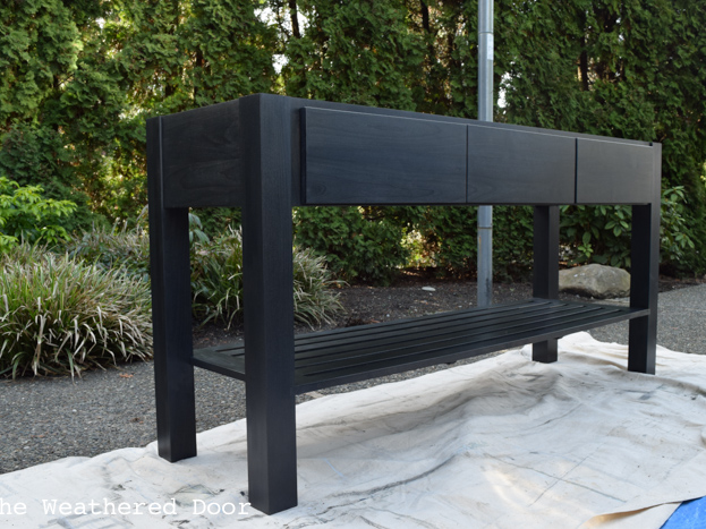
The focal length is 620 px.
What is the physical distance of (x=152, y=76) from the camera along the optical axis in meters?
5.24

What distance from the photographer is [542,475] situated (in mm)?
1893

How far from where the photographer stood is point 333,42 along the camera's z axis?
18.5ft

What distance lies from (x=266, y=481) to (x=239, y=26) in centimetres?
466

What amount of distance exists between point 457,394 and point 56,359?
200 centimetres

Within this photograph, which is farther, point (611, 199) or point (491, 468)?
point (611, 199)

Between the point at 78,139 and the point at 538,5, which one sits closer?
the point at 78,139

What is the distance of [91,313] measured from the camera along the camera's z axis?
3319 mm

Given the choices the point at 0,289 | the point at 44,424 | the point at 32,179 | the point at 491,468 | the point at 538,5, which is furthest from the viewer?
the point at 538,5

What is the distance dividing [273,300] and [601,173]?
1.75 m

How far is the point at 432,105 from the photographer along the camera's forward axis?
641cm

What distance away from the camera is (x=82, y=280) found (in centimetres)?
351

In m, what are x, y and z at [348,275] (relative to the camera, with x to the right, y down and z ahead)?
(-0.04, 0.11, 5.80)

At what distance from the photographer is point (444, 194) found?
202 cm

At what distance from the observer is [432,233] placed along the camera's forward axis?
640 cm

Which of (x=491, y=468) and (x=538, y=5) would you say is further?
(x=538, y=5)

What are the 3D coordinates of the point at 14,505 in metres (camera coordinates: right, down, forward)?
(-0.93, 0.66, 1.73)

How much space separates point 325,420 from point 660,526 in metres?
1.27

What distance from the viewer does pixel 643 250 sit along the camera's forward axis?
9.98 feet

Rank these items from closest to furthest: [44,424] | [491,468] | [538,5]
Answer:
[491,468] → [44,424] → [538,5]

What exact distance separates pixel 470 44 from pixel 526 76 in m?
0.65

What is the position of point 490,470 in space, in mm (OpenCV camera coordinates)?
(424, 638, 1909)

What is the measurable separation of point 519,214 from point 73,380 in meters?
4.60
